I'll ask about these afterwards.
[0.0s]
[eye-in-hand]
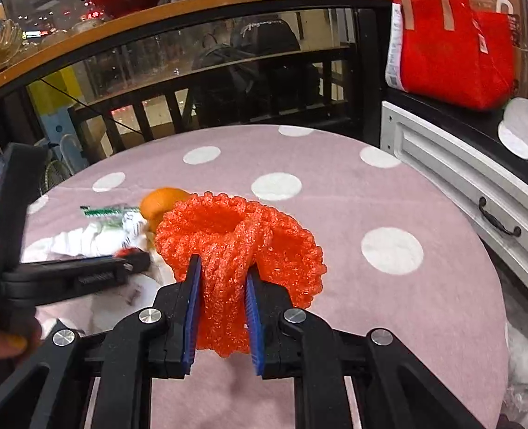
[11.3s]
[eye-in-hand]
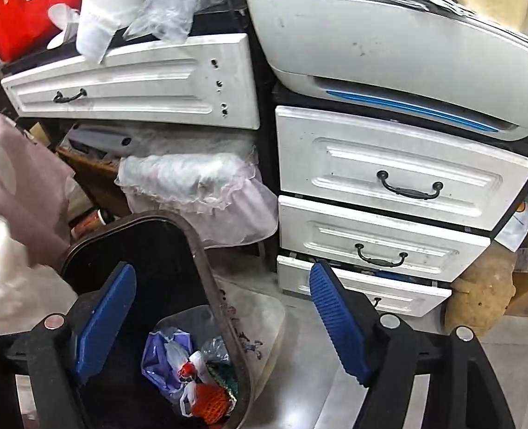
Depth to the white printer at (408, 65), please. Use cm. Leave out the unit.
23.9
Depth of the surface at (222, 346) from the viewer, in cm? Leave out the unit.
49.9
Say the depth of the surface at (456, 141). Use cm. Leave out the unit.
31.7
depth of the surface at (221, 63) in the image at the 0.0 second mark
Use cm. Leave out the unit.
115.1
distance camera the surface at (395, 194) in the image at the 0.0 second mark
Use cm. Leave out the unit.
35.8
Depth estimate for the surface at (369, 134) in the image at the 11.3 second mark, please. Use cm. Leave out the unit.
35.9
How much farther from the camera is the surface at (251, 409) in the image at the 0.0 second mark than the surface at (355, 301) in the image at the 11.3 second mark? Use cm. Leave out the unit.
9.0
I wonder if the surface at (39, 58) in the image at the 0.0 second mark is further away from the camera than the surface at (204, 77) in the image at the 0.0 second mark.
no
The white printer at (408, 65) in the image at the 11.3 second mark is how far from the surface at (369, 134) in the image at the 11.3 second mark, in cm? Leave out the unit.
12.8
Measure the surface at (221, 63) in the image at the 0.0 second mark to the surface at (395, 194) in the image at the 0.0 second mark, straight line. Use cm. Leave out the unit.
109.1
